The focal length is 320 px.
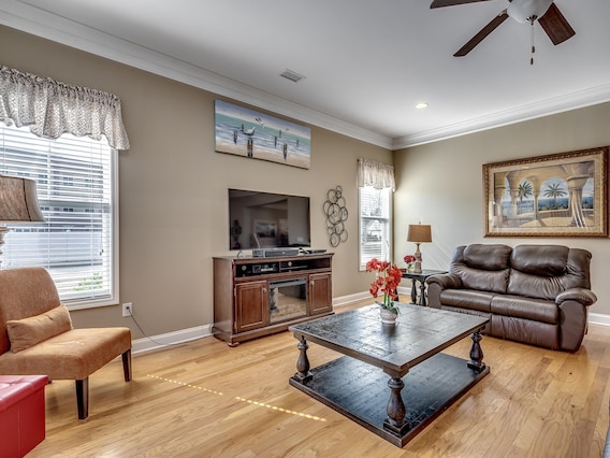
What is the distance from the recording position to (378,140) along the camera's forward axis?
5673 mm

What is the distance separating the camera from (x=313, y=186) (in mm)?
4655

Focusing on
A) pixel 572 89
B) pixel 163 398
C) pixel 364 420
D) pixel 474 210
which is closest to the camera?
pixel 364 420

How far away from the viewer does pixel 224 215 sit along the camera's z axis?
3722 millimetres

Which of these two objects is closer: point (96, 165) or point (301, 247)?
point (96, 165)

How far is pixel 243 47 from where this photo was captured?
3.05 m

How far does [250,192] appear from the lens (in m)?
3.84

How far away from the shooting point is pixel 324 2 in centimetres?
242

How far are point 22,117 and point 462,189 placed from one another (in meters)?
5.29

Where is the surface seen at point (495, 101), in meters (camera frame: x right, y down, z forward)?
(2.51, -1.67, 4.16)

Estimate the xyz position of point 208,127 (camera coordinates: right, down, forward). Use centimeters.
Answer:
(-105, -112, 362)

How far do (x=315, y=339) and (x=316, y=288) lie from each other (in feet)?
6.05

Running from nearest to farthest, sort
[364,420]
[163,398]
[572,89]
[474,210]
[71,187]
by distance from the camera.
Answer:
[364,420] < [163,398] < [71,187] < [572,89] < [474,210]

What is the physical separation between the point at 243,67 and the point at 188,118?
0.79 m

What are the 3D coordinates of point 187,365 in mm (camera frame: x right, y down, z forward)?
(-1012, 1176, 2849)

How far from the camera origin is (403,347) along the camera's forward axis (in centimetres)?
200

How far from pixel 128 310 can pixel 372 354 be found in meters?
2.34

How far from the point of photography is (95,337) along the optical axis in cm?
225

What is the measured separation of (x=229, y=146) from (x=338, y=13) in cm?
182

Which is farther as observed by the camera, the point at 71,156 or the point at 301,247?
the point at 301,247

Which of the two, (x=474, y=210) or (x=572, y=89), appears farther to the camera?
(x=474, y=210)

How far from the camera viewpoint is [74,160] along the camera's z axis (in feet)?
9.42

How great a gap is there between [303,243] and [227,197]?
1.22 metres
